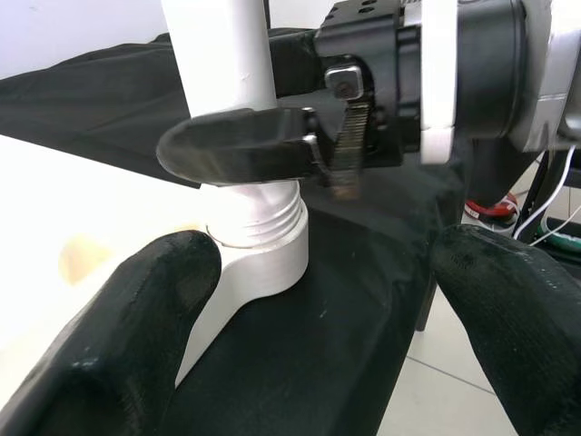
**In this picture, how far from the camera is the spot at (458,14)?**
approx. 4.4 inches

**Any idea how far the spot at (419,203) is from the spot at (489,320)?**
approx. 7.3 inches

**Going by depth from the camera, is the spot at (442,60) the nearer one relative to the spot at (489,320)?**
no

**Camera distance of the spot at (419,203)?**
approx. 10.0 inches

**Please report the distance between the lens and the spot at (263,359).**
approx. 6.7 inches

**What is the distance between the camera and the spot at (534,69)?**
approx. 4.2 inches

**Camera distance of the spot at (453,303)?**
approx. 3.5 inches

